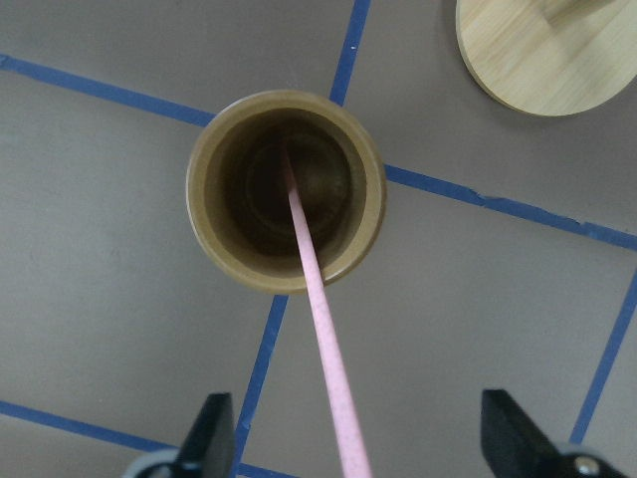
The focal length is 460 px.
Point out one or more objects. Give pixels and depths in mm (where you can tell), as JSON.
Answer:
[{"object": "tan wooden cup", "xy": [286, 189]}, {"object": "pink chopstick", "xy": [319, 299], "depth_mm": 176}]

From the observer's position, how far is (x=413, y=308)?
1.061ft

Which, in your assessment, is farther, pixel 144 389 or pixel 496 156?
pixel 144 389

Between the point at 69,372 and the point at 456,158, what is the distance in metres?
0.310

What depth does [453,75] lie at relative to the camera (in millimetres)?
300

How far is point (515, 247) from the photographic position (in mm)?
317

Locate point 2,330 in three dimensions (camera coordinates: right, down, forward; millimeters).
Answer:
(-225, 65, 326)

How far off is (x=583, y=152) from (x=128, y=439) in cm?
37.7

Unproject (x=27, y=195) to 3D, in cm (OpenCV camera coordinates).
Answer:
(-19.8, -2.9, 31.2)

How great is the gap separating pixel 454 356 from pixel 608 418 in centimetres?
12.6

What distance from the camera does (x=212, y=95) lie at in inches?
11.87

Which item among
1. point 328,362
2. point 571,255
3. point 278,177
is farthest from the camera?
point 571,255

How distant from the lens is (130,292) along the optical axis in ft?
1.056

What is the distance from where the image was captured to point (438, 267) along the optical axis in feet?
1.046

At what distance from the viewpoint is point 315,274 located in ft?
0.615

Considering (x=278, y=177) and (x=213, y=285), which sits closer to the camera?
(x=278, y=177)

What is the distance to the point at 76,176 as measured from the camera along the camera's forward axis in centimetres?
31.0

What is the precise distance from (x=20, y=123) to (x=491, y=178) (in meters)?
0.314
